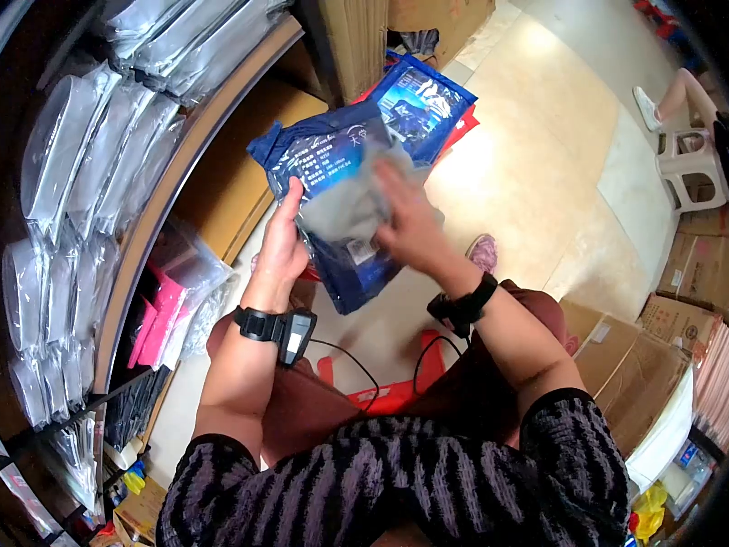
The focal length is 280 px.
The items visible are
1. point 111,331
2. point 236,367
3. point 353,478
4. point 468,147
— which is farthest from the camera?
point 468,147

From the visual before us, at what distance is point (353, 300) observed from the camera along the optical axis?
0.385 metres

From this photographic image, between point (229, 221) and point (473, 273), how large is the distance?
67.2 centimetres

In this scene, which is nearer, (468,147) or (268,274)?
(268,274)

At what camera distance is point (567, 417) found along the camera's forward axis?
191 millimetres

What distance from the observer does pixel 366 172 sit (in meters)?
0.326

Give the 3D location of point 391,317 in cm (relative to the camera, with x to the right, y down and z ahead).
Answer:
(8.4, 13.6, 86.1)

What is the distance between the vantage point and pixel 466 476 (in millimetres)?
191

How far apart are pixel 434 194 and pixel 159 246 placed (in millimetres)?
873

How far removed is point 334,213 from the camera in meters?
0.307

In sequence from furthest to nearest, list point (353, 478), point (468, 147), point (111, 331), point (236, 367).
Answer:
1. point (468, 147)
2. point (111, 331)
3. point (236, 367)
4. point (353, 478)

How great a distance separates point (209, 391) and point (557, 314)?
50.5cm

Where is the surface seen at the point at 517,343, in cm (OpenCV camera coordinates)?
(18.3, 8.0, 28.9)

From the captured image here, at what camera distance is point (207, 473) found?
176mm

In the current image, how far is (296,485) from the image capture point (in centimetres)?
19.5

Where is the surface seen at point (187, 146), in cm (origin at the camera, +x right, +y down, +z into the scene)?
(-25.0, -18.7, 31.5)

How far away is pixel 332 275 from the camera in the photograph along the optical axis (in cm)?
36.5

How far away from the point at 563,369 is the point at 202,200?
2.948 ft

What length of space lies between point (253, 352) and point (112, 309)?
1.084ft

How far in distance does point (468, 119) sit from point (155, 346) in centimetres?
103.5

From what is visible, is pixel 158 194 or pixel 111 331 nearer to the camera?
pixel 158 194

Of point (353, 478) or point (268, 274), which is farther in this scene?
point (268, 274)

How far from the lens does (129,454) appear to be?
0.730m
